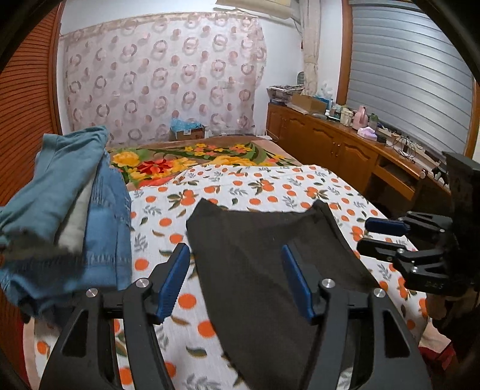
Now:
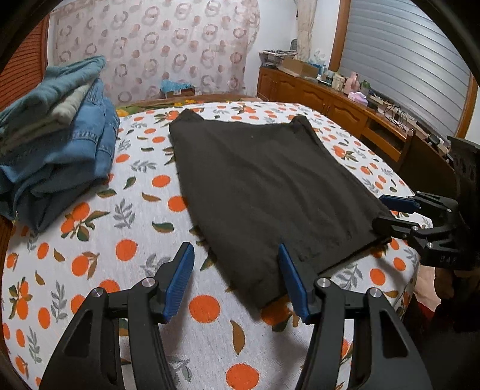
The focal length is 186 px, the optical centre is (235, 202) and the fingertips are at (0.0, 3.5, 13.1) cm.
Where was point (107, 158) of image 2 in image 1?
[127, 272]
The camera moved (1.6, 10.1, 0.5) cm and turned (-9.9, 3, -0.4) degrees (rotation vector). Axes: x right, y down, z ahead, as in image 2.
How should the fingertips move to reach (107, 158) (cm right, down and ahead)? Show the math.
In image 1: (127, 272)
Lens distortion: too large to triangulate
Estimated depth ≈ 17.6 cm
Right of the camera ≈ -15.0 cm
Down from the camera ≈ -5.2 cm
From the fingertips = (right, down, depth) − fingertips = (-15.0, -5.2, 17.6) − (0.0, 3.5, 13.1) = (-15.0, -8.7, 4.5) cm
Would the fingertips close on that exact spot? no
